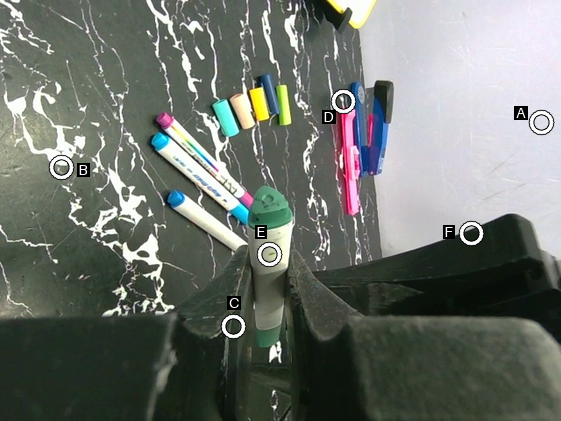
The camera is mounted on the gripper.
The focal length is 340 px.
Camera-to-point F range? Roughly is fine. ~15 cm.
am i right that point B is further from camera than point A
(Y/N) N.
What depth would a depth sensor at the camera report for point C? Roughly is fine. ~7 cm.
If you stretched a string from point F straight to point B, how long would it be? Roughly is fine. ~21 cm.
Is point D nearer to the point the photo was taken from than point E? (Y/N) N.
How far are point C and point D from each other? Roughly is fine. ~50 cm.
